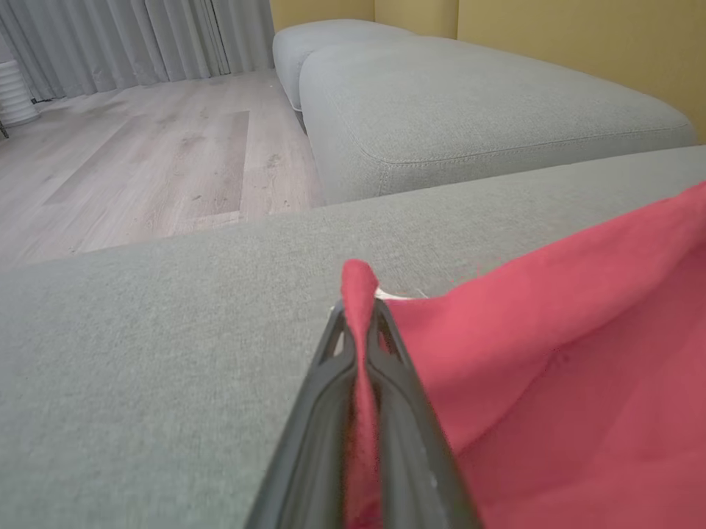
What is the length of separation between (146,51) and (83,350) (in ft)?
11.554

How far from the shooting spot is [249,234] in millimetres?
282

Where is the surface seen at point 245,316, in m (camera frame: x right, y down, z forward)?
(-0.058, 0.028, 0.196)

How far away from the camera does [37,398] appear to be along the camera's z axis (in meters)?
0.168

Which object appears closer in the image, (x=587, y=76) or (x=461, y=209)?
(x=461, y=209)

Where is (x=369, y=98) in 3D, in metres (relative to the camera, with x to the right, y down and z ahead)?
(0.030, -0.296, 0.653)

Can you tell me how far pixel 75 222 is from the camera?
1.136 metres

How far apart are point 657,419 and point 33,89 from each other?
13.337ft

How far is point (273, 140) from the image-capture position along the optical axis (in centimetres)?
160.6

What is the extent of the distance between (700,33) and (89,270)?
899mm

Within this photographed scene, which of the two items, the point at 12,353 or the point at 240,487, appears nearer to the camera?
the point at 240,487

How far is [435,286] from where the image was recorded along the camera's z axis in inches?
7.76

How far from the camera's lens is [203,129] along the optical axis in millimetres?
1810

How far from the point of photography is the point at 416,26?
1.652 meters

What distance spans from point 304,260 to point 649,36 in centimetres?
82.2

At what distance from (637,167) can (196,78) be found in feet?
11.260

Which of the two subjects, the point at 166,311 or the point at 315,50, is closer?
the point at 166,311

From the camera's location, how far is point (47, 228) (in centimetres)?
111.9

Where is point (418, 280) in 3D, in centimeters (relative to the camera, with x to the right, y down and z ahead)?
(3.7, 0.9, 20.3)

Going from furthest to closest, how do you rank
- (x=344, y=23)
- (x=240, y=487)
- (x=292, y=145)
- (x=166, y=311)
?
(x=344, y=23) → (x=292, y=145) → (x=166, y=311) → (x=240, y=487)

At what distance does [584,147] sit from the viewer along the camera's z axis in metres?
0.494

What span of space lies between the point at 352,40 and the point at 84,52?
2.719m

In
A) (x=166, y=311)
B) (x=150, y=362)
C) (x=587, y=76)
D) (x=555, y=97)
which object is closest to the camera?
(x=150, y=362)
